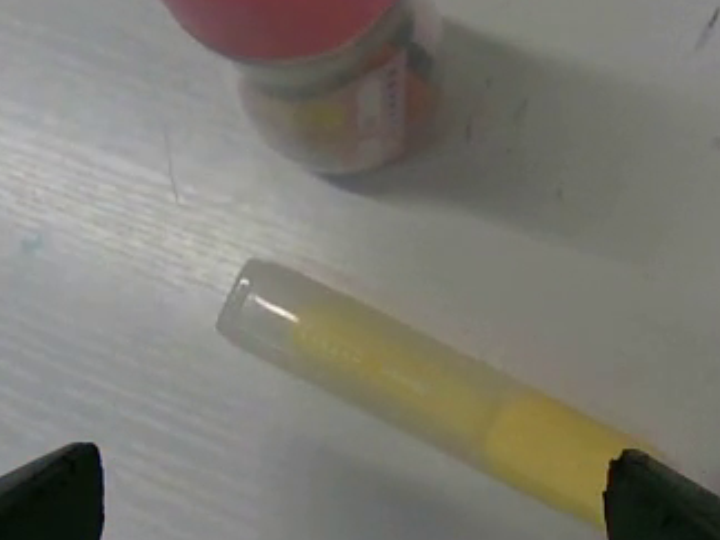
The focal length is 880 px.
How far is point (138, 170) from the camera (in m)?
0.230
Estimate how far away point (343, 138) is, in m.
0.183
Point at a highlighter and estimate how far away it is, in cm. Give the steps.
Position in the image: (445, 396)
Opposite edges: (408, 432), (450, 348)
Size in the image = √((450 − 408)² + (432 − 348)²) = 94 px
True size ≈ 2.3 cm
Distance from the camera = focal length × true size ÷ size in the image = 880 × 2.3 ÷ 94 = 21.5 cm
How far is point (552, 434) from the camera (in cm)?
20.9
